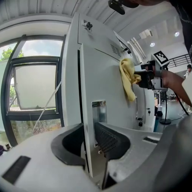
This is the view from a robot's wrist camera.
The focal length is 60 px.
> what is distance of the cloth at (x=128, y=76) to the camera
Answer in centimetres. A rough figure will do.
Looks like 21 centimetres.
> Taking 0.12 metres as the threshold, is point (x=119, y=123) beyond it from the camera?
Yep.
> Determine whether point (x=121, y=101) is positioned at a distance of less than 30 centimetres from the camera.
Yep.
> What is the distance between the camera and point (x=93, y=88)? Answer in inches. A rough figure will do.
I'd say 5 inches.
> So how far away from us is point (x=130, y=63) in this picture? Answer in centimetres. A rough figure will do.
Point (x=130, y=63) sits about 19 centimetres away.
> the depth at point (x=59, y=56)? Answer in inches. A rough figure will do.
I'd estimate 28 inches.
